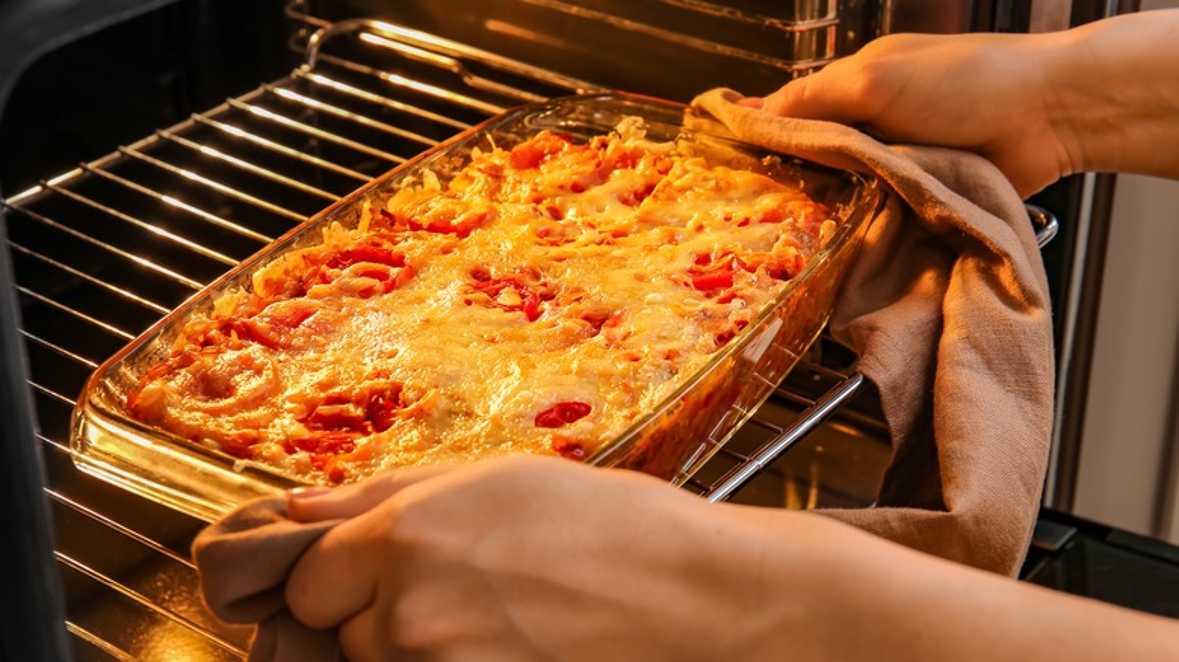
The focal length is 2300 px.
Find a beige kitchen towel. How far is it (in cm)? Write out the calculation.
Location: (942, 339)
Opposite edges: (874, 139), (1010, 570)
Size in the image = √((1010 − 874)² + (570 − 139)²) = 452 px
Real size ≈ 18.3 cm
Depth = focal length × real size ÷ size in the image = 2300 × 18.3 ÷ 452 = 93.1 cm
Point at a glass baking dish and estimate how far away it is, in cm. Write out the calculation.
Location: (634, 449)
Opposite edges: (71, 425), (875, 213)
Size in the image = √((875 − 71)² + (425 − 213)²) = 831 px
Real size ≈ 32.7 cm
Depth = focal length × real size ÷ size in the image = 2300 × 32.7 ÷ 831 = 90.5 cm
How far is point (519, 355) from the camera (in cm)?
91.1
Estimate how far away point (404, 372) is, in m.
0.90
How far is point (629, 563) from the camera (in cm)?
69.2
